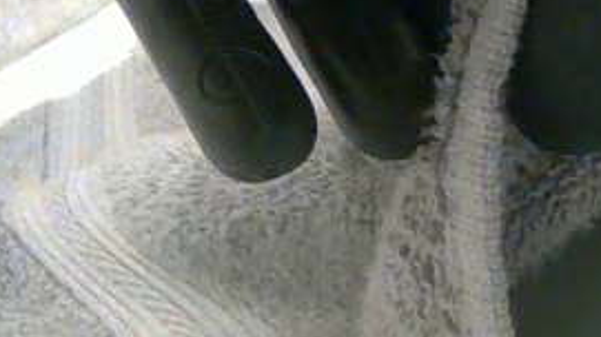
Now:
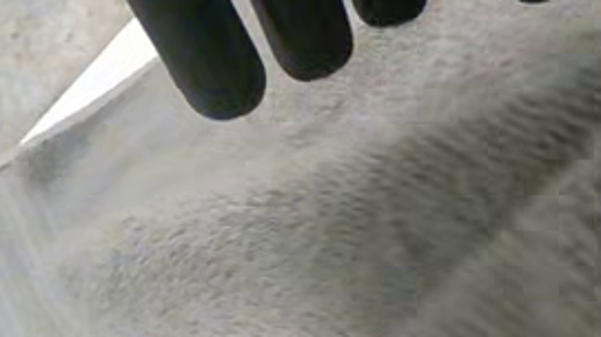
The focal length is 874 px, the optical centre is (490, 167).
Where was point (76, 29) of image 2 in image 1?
out of view
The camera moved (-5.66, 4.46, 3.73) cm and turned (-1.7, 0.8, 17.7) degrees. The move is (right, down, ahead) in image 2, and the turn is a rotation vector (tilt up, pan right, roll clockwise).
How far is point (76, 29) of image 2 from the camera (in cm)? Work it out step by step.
Match in image 1: out of view, so can't triangulate
Depth: about 62.9 cm
